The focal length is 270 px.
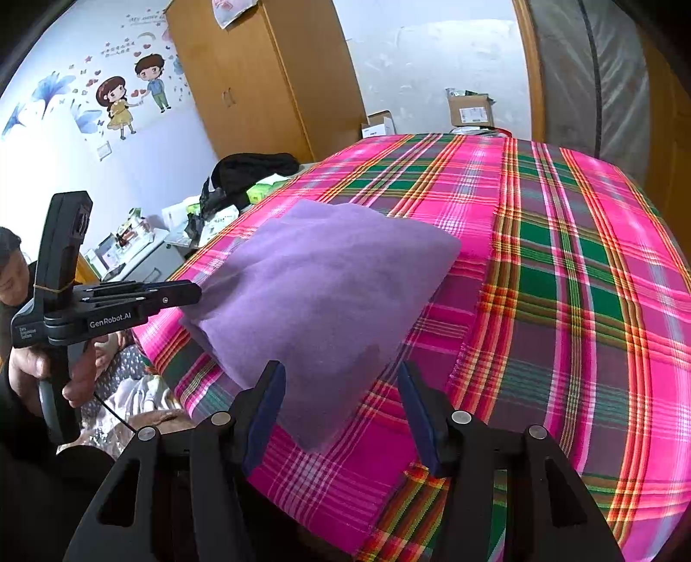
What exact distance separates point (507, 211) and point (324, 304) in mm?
255

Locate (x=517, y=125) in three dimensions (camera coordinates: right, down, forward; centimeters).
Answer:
(84.5, -84.1, 89.7)

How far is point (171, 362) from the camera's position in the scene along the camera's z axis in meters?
0.229

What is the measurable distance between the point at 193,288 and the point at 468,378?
0.234 meters

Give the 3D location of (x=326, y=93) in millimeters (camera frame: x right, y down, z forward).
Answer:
(-90, -1014, 1040)

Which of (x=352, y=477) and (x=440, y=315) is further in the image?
(x=440, y=315)

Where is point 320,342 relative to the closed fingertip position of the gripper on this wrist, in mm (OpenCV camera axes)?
(-16, -9, 29)

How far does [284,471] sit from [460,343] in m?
0.144

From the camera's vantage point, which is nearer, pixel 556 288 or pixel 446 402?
pixel 446 402

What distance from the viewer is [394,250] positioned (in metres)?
0.201

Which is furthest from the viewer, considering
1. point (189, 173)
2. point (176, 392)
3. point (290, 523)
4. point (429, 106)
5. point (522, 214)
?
point (189, 173)

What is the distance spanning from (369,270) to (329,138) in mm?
1253

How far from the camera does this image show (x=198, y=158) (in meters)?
1.364

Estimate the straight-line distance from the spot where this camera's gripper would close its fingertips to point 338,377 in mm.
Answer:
20

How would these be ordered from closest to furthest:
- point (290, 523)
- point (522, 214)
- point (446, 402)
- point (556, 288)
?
point (446, 402), point (290, 523), point (556, 288), point (522, 214)

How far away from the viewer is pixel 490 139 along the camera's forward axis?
0.484 metres

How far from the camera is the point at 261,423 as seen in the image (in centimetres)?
8.1

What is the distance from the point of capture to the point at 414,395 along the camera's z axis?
0.092 m

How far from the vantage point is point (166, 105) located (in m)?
1.022

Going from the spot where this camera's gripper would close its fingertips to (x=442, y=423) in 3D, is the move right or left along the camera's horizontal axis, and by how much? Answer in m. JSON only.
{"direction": "right", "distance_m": 0.030}

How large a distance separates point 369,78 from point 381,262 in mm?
1547

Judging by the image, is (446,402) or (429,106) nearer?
(446,402)

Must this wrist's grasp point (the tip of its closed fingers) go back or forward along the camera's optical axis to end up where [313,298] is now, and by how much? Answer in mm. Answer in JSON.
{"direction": "forward", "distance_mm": 49}

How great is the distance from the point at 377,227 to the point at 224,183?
2.891 ft

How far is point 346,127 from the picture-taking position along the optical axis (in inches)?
48.79

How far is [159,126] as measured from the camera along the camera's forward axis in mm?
1057

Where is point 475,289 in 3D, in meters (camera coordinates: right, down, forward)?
(0.108, -0.006, 0.202)
